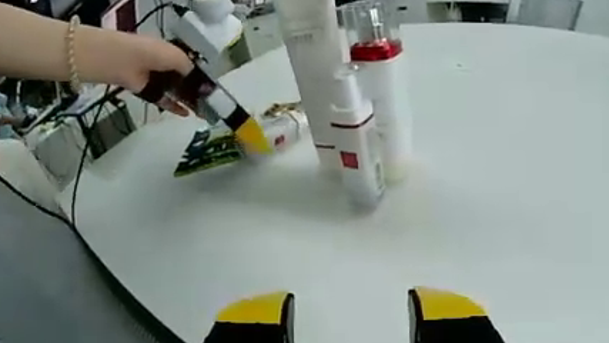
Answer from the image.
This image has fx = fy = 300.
Please tell me the depth of the small white bottle at (350,113) as seen from the camera.
1: 217 millimeters
2: 313 millimeters
Answer: 1
Estimate the small white bottle at (350,113)'s real width, not how big it looks in the image.
1: 17 millimeters
2: 32 millimeters
3: 61 millimeters
Answer: 2
